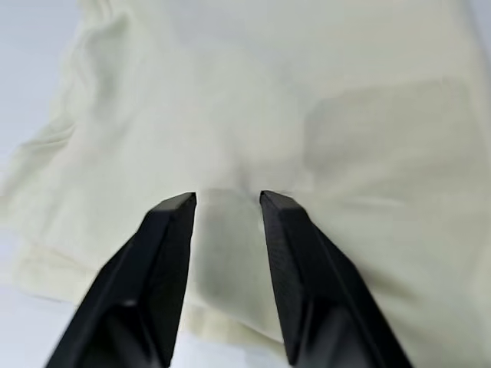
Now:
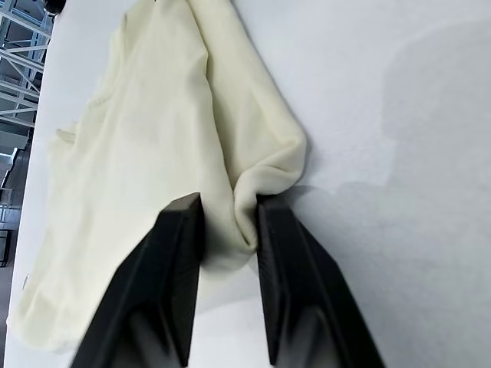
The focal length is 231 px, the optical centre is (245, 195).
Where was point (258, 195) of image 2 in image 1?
moved
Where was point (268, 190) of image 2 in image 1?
moved
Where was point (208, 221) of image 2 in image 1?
moved
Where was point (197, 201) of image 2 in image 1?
on the gripper
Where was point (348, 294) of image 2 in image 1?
on the gripper
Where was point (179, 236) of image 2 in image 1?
on the gripper
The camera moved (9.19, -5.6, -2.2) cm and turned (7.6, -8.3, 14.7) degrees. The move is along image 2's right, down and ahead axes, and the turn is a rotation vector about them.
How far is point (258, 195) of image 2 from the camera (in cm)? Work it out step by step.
Same point in image 1: it moved, so can't triangulate
Estimated depth ≈ 8.1 cm
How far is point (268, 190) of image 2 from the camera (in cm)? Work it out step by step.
Same point in image 1: it moved, so can't triangulate
Estimated depth ≈ 8.2 cm
